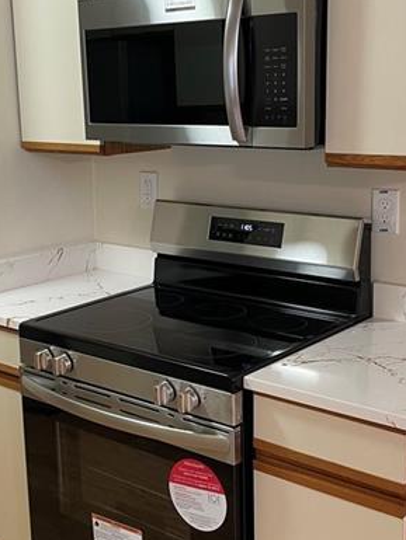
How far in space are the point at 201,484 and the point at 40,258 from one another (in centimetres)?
118

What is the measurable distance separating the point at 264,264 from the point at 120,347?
0.56m

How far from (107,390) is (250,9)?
3.28 feet

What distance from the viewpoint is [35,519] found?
2.39 meters

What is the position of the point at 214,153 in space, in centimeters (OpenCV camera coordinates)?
(4, -37, 260)

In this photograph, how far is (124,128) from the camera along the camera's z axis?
2326 millimetres

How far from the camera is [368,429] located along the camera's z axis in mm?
1686

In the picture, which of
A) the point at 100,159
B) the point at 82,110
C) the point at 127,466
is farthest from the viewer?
the point at 100,159

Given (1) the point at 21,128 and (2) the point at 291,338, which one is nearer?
(2) the point at 291,338

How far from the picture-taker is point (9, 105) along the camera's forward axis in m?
2.68

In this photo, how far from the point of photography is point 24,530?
8.22 ft

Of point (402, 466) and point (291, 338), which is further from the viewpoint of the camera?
point (291, 338)

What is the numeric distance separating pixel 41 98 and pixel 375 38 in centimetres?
117

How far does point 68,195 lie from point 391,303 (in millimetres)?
1231

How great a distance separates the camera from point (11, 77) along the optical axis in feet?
8.77

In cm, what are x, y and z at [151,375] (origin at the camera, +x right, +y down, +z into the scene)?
(-12, 25, 197)

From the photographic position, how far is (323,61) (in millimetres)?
1981

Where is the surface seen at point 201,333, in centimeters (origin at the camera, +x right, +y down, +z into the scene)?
(0, 16, 218)

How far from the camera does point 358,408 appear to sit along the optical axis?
1.67 metres

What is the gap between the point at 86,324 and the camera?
225 centimetres

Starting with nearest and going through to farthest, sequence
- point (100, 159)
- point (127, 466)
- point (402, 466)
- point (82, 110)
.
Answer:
1. point (402, 466)
2. point (127, 466)
3. point (82, 110)
4. point (100, 159)

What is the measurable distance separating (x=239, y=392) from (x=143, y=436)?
1.02ft

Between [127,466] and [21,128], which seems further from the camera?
[21,128]
